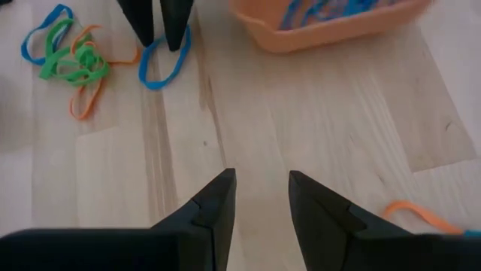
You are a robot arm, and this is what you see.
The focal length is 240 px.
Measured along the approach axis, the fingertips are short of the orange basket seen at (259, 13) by 15.8 centimeters.
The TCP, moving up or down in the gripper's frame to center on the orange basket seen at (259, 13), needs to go 8.4 centimeters up.
